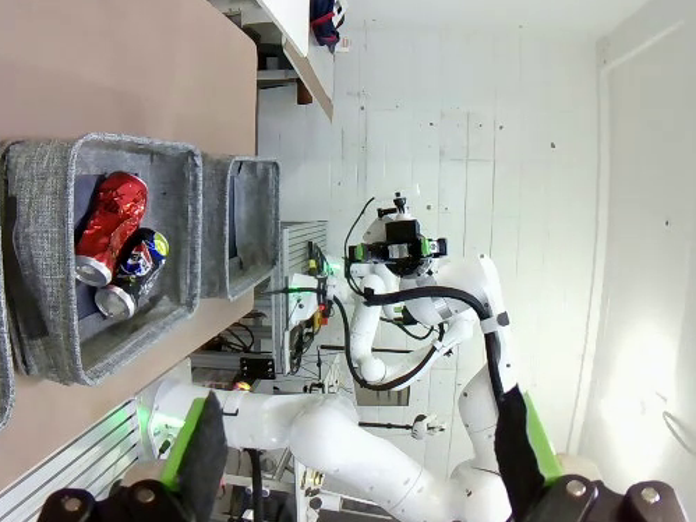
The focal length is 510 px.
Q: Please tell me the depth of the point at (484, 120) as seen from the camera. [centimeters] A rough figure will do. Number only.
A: 333
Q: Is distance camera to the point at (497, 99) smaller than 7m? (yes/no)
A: Yes
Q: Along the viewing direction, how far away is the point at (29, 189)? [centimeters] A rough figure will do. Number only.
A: 35
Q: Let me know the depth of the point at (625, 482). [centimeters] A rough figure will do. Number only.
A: 255
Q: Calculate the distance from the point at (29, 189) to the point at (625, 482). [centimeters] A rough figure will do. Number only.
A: 325
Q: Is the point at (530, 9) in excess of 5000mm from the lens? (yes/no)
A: No
